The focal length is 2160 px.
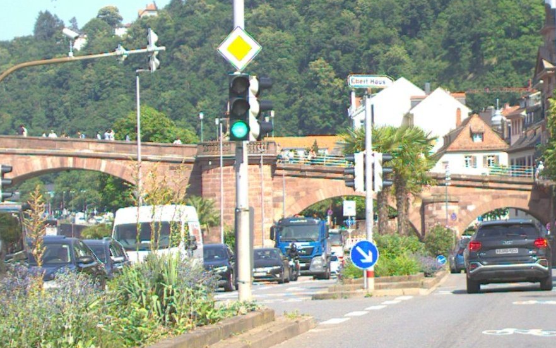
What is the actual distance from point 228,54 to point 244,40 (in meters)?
0.27

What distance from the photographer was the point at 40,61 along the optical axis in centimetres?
4849

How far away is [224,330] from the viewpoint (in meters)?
21.6

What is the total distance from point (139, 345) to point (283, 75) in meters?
9.94

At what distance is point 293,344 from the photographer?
23657 mm

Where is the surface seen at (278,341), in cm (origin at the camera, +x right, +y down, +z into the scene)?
(0, 178, 2310)

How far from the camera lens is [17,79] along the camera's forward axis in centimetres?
4852

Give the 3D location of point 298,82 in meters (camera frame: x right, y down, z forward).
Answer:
(0.26, -1.16, 27.60)

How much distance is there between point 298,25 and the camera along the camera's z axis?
27.4m

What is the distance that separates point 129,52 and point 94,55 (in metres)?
0.77

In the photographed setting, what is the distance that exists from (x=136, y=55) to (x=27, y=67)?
248cm

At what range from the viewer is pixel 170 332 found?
807 inches

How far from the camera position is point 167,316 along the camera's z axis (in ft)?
67.9

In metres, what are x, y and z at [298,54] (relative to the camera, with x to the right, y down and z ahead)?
(0.26, -1.50, 27.43)

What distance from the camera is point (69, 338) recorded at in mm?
16750

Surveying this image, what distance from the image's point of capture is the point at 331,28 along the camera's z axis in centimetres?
2760
